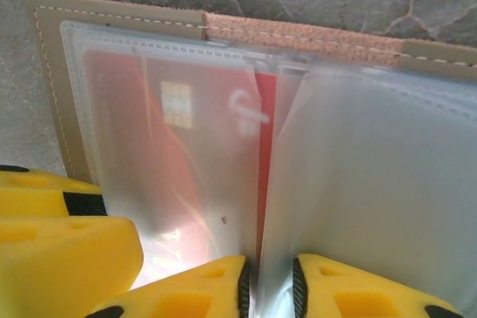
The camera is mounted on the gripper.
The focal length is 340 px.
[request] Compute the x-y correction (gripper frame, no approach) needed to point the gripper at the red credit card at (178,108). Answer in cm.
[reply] 2.5 cm to the left, 4.2 cm up
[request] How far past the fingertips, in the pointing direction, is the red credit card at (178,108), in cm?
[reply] about 1.3 cm
